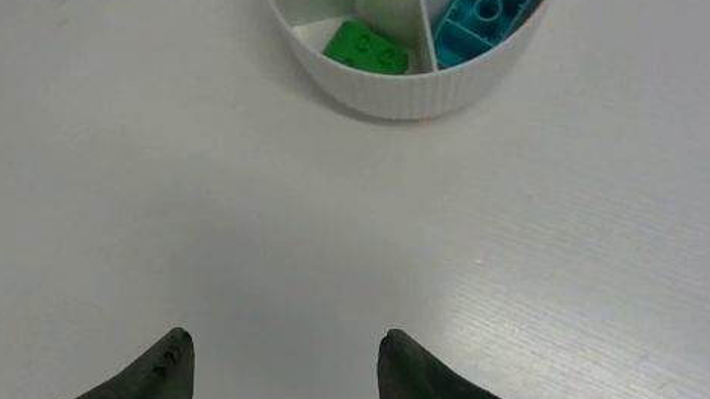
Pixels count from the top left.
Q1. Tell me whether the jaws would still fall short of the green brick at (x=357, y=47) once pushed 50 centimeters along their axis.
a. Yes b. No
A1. b

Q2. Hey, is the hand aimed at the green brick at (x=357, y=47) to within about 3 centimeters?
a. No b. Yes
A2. a

